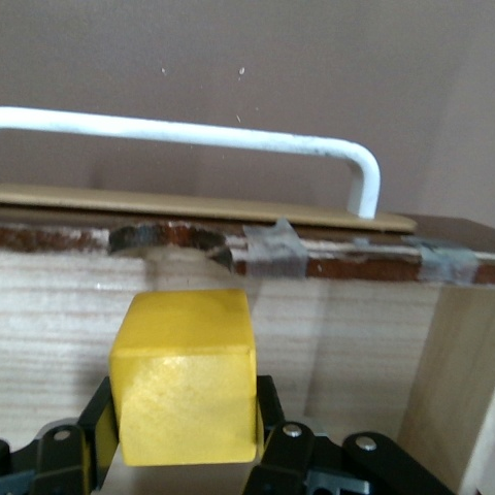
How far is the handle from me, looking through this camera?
approximately 5.7 in
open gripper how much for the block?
approximately 1.9 in
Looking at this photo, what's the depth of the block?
approximately 5.1 in
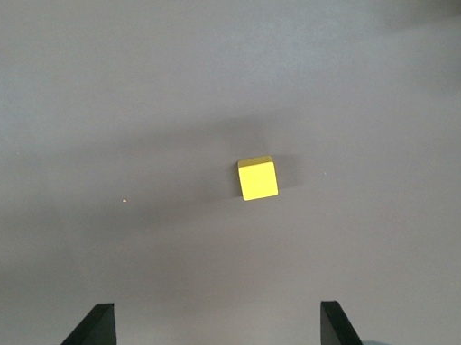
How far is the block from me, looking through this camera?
approximately 18.9 in
